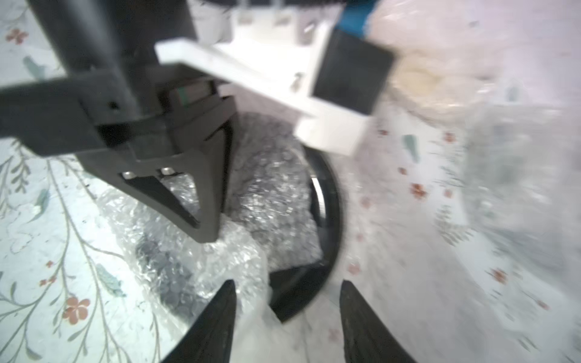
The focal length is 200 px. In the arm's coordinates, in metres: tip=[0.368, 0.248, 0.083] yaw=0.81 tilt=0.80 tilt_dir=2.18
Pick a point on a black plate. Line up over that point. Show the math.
Black plate: at (297, 284)
Where the gripper would land: (270, 274)
Offset right in the image ≈ 0.022 m
Offset up in the image ≈ -0.006 m
Image right, in the arm's axes = (cos(yaw), sin(yaw)) = (cos(0.81), sin(0.81)) = (0.689, 0.724)
Image up, in the arm's axes = (-sin(yaw), cos(yaw)) = (-0.724, 0.689)
Move = offset right × image right + offset up × image up = 0.022 × (0.689, 0.724) + (-0.006) × (-0.724, 0.689) = (0.020, 0.012) m
Target = tip + move = (0.368, 0.248) + (0.020, 0.012) = (0.388, 0.260) m
Length of the move = √(0.020² + 0.012²) = 0.023 m
Lined up before the move (within 0.02 m)? 0.023 ≥ 0.02, so no
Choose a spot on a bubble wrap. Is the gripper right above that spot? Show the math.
Bubble wrap: at (269, 191)
Where the gripper would land: (270, 274)
Offset right in the image ≈ -0.003 m
Offset up in the image ≈ 0.064 m
Image right, in the arm's axes = (cos(yaw), sin(yaw)) = (cos(0.81), sin(0.81)) = (0.689, 0.724)
Image up, in the arm's axes = (-sin(yaw), cos(yaw)) = (-0.724, 0.689)
Move = offset right × image right + offset up × image up = -0.003 × (0.689, 0.724) + 0.064 × (-0.724, 0.689) = (-0.048, 0.042) m
Target = tip + move = (0.368, 0.248) + (-0.048, 0.042) = (0.320, 0.290) m
Length of the move = √((-0.048)² + 0.042²) = 0.064 m
Lined up (within 0.02 m)? 0.064 ≥ 0.02, so no
